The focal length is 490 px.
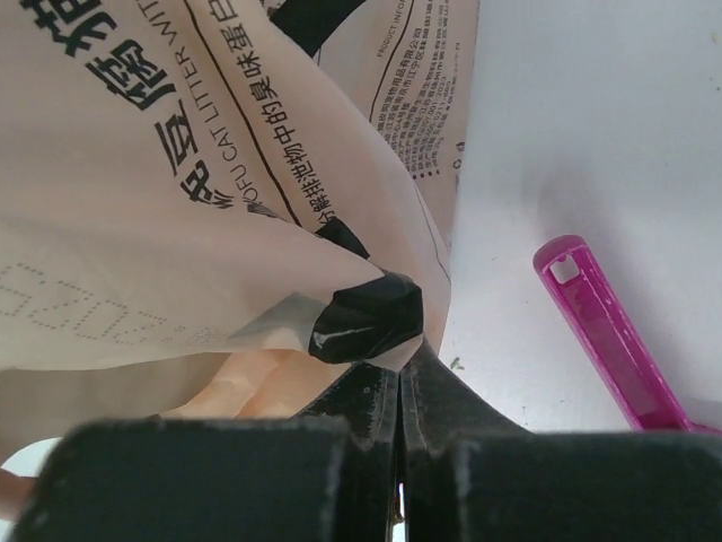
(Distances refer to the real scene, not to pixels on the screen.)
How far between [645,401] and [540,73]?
0.153m

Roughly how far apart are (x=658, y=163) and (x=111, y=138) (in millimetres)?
210

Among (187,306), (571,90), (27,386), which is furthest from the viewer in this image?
(571,90)

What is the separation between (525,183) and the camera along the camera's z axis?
21.6 cm

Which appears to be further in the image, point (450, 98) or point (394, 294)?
point (450, 98)

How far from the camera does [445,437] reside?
67 millimetres

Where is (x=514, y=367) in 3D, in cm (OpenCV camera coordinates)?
(7.5, 4.7, 23.0)

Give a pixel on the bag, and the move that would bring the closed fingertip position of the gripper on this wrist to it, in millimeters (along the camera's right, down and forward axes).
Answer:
[149, 192], offset (-53, -32, -51)

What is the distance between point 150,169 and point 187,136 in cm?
1.1

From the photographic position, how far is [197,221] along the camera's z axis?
100 mm

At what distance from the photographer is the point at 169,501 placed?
3.2 centimetres

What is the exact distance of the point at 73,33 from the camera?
0.091 meters

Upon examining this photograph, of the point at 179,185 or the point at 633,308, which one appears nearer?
the point at 179,185

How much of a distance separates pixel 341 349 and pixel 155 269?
4.0 cm

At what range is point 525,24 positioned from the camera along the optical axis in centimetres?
20.6

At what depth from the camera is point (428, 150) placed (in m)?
0.216

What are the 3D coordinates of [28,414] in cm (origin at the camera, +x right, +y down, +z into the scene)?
(-8.0, 3.5, 12.4)

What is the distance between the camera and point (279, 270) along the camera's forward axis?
10.2cm
